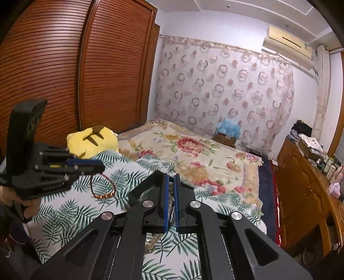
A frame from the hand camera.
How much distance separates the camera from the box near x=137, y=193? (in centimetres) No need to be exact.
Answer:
34 centimetres
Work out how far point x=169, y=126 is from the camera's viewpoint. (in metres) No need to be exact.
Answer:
1.50 metres
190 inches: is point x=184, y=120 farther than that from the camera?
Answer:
No
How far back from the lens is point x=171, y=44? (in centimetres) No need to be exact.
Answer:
179 centimetres
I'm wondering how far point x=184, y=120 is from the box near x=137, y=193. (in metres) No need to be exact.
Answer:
2.02 metres
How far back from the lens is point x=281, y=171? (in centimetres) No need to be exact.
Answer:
139 centimetres
